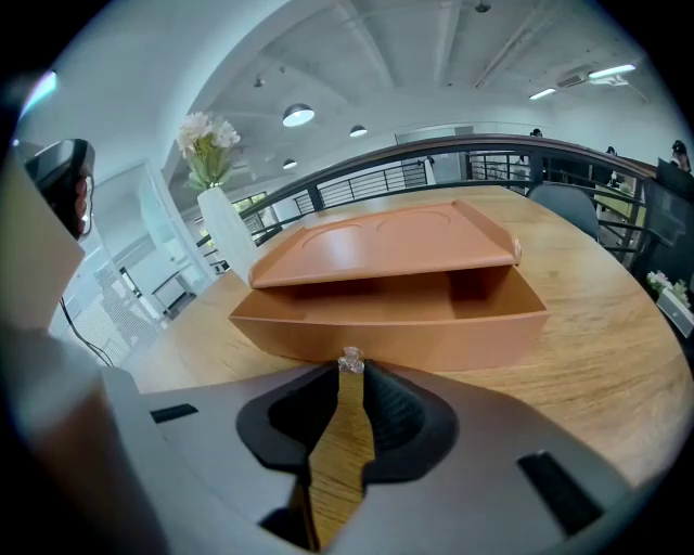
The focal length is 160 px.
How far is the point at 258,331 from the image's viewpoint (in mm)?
136

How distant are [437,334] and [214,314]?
1.328 ft

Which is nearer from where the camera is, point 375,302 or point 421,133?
point 375,302

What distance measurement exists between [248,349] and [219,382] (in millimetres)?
57

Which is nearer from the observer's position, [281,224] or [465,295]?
[465,295]

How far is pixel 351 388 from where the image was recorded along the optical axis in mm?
119

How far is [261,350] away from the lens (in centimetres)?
17.5

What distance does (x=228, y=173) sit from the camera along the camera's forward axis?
0.255 m

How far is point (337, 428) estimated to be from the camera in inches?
3.68

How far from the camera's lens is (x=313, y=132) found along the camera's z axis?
4207 mm

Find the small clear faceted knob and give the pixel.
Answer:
[350, 361]

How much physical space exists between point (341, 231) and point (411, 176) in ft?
20.169

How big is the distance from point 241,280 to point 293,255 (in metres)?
0.308

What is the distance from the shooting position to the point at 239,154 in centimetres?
371.2

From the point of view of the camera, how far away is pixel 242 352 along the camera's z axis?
7.24 inches

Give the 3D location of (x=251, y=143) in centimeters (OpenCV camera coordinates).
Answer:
(-301.3, -417.6, 370.4)

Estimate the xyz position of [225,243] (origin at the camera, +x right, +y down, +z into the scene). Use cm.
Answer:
(-24.8, -7.3, 27.7)

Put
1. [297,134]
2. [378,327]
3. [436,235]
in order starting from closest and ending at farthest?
[378,327]
[436,235]
[297,134]
